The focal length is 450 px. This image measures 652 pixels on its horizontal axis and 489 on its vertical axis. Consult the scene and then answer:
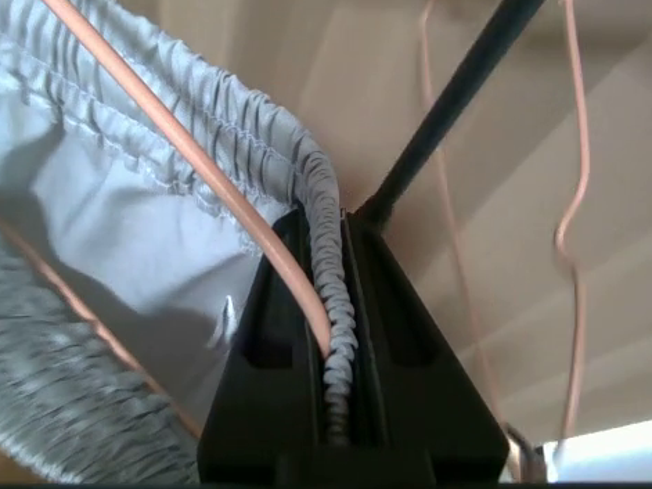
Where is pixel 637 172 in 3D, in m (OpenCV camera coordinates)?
(0.394, -0.091, 0.594)

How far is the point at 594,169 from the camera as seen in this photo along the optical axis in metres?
0.600

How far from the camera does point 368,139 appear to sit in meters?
0.577

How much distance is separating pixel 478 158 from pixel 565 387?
62.5 centimetres

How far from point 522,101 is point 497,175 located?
0.122 m

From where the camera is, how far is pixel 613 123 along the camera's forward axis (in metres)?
0.542

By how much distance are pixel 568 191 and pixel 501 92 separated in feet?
0.680

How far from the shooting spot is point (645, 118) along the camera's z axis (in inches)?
20.93

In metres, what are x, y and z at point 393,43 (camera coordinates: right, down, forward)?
(0.071, -0.211, 0.474)

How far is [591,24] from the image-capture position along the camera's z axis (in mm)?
445

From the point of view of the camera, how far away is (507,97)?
523mm

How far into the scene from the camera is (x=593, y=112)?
20.91 inches

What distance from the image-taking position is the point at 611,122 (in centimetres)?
54.0

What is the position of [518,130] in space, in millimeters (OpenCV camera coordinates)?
(234, -138, 563)

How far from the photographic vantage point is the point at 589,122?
0.543m

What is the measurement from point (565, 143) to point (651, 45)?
134 millimetres

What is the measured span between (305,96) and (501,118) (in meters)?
0.236

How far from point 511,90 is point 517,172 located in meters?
0.140
